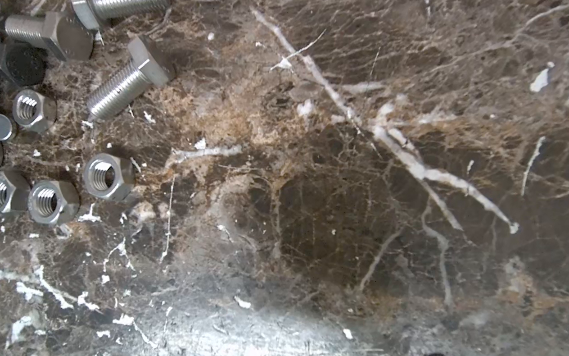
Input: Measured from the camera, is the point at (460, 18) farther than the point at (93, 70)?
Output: No.
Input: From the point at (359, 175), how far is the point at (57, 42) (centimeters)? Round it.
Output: 18cm.
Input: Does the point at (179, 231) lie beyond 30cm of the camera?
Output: No.
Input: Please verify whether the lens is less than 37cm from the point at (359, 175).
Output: Yes.
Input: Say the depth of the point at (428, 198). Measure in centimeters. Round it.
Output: 16cm.
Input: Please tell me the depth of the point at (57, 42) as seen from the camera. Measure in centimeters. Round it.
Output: 17cm.
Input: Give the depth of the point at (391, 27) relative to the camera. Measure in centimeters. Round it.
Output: 17cm.
